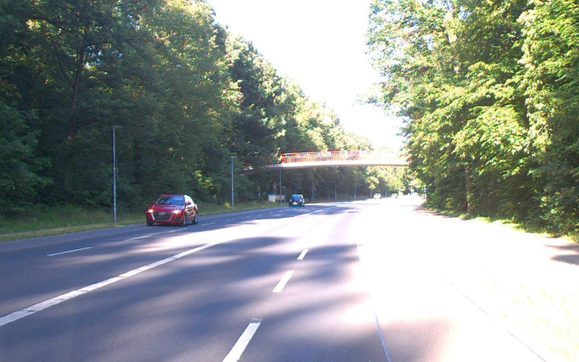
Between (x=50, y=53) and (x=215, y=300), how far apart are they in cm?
4456

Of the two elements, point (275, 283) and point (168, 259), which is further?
point (168, 259)

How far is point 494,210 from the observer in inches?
1744

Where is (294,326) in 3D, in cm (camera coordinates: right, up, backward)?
(6, -166, -902)

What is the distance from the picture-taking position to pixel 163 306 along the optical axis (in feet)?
34.0

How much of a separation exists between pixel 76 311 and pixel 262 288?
11.3 ft

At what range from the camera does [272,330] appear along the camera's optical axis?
8.58 meters

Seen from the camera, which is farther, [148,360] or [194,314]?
[194,314]

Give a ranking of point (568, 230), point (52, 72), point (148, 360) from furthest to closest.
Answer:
1. point (52, 72)
2. point (568, 230)
3. point (148, 360)

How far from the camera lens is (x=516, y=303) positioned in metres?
10.5

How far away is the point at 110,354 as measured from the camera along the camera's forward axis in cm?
736

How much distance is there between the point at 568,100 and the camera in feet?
67.7

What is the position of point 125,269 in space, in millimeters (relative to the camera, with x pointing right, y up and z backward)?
(-3202, -1672, -15092)

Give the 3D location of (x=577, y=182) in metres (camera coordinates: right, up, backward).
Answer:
(9.57, -0.05, -24.32)

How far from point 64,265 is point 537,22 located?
669 inches

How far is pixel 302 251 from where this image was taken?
20164 millimetres

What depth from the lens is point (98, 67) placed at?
49.3 m

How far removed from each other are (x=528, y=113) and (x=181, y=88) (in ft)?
113

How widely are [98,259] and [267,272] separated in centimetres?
457

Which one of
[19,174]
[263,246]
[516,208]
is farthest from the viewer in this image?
[516,208]

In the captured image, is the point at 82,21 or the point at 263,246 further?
the point at 82,21

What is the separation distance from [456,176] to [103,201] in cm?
2605

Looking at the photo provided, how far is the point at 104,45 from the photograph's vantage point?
43396 millimetres
